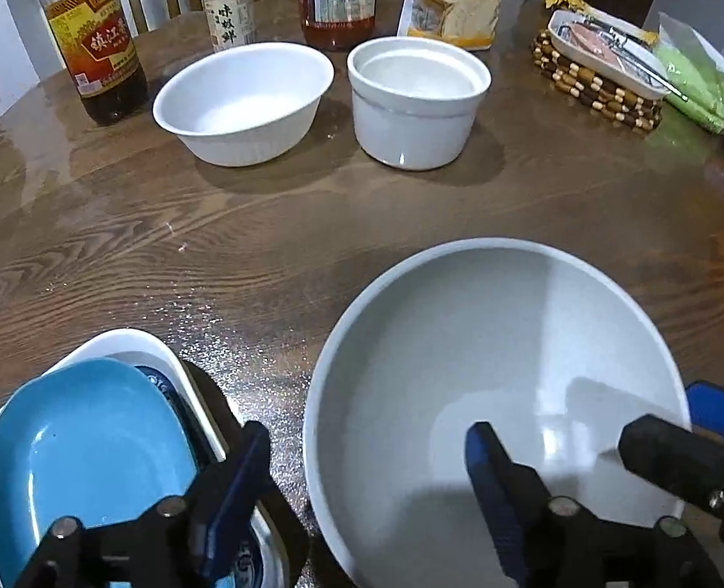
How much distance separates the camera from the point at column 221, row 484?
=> Maybe 3.1 inches.
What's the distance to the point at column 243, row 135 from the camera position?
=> Around 7.5 inches.
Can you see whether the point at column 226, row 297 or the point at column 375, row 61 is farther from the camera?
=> It's the point at column 375, row 61.
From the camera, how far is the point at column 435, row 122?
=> Somewhere near 7.6 inches.
